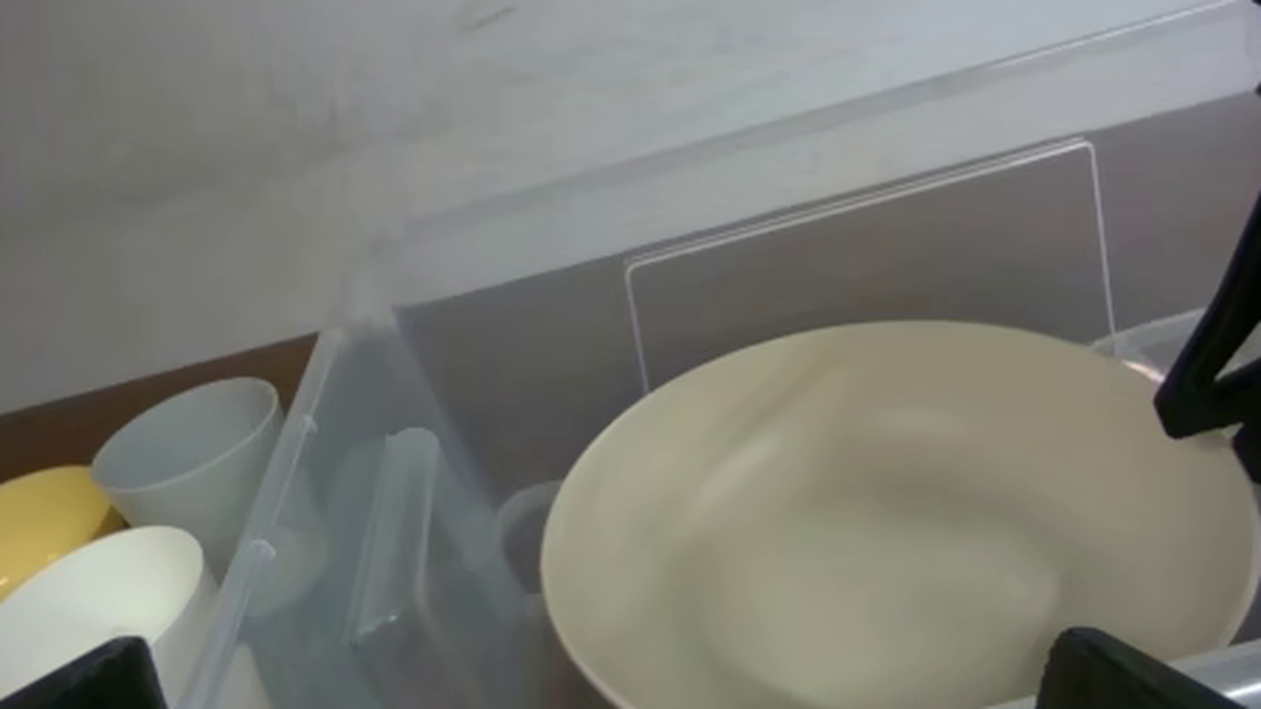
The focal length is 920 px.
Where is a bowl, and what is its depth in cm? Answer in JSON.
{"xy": [893, 527], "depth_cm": 30.4}
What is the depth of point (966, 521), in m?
0.299
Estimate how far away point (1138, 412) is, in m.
0.269
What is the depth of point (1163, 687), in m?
0.078
